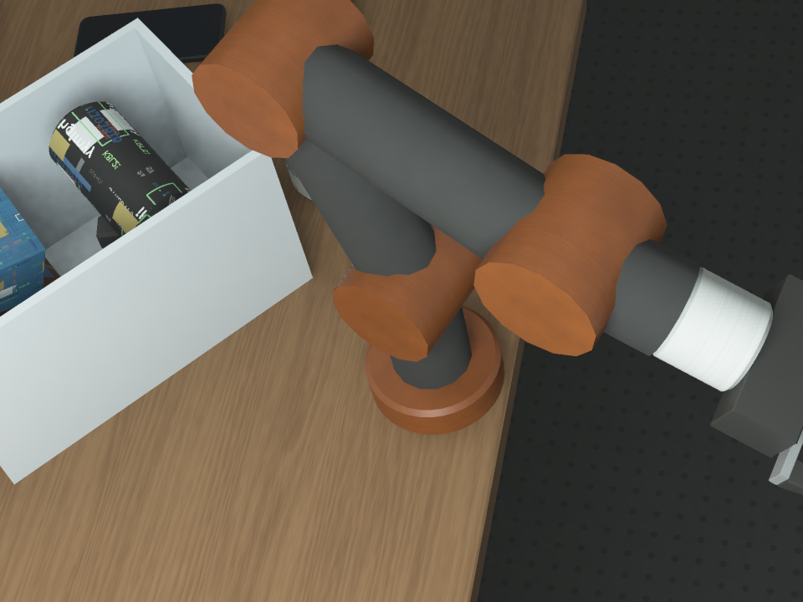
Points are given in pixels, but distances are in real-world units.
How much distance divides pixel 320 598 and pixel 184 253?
28.5cm

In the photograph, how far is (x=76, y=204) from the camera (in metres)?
1.402

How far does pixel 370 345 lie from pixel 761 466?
0.787m

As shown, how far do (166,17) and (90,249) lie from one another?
0.916 ft

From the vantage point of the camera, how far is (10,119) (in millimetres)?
1296

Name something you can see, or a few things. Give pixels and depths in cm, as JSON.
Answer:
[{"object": "jar", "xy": [114, 165], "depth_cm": 124.9}]

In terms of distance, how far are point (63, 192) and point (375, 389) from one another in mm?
352

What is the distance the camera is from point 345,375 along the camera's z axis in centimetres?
129.0

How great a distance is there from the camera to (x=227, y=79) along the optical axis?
987 millimetres

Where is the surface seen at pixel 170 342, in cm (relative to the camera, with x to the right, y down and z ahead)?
(-18.8, 3.4, 128.9)

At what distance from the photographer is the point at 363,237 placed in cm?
109.0

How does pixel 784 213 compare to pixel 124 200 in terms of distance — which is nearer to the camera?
pixel 124 200

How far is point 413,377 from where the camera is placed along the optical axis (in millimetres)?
1219

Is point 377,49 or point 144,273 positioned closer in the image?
point 144,273

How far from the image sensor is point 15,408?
1.223 meters

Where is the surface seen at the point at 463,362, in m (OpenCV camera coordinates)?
(0.048, 0.047, 1.222)

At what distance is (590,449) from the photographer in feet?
6.346

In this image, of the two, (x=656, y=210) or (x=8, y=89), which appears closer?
(x=656, y=210)
